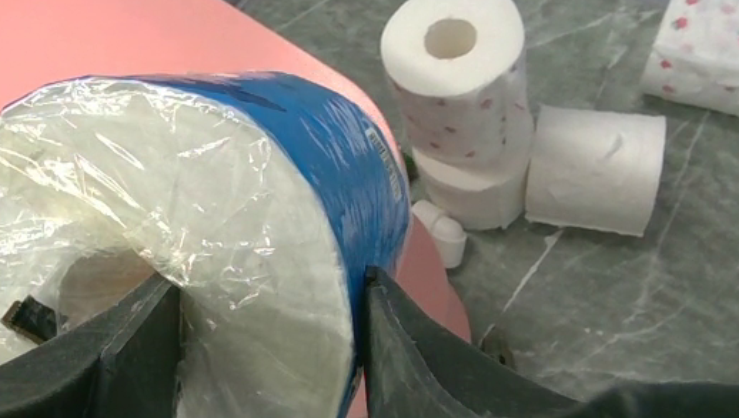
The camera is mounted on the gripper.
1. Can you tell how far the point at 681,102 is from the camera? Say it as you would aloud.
sixty-three centimetres
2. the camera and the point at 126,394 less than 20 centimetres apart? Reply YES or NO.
YES
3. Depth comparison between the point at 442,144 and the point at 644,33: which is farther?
the point at 644,33
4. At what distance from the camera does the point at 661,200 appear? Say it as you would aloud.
sixty-two centimetres
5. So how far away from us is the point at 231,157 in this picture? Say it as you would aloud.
twelve centimetres
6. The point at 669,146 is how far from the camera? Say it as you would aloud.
sixty-four centimetres
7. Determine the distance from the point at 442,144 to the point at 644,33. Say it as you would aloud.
thirty-one centimetres
